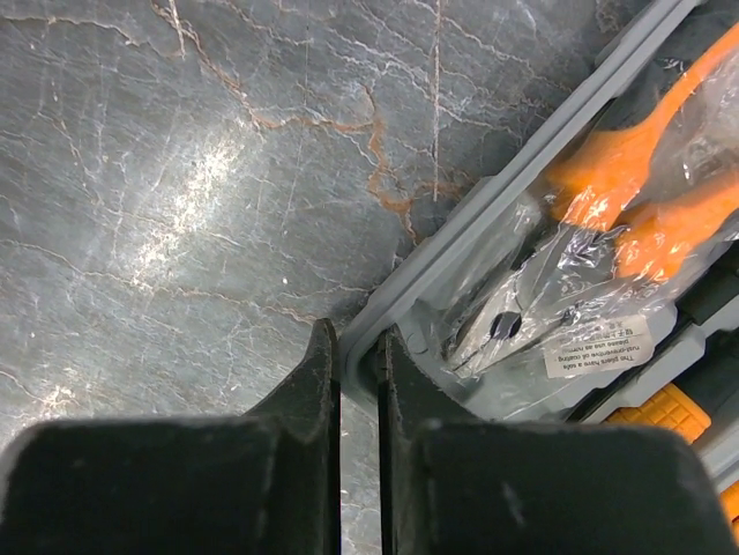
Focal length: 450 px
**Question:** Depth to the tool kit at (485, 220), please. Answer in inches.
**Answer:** 4.9 inches

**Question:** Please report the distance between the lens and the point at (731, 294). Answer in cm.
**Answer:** 13.9 centimetres

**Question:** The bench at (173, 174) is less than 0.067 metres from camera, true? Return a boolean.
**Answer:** false

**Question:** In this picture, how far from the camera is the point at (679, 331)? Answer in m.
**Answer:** 0.143 metres

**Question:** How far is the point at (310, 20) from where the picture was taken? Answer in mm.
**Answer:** 134 millimetres

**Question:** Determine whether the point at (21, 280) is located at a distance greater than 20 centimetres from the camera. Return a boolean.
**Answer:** false

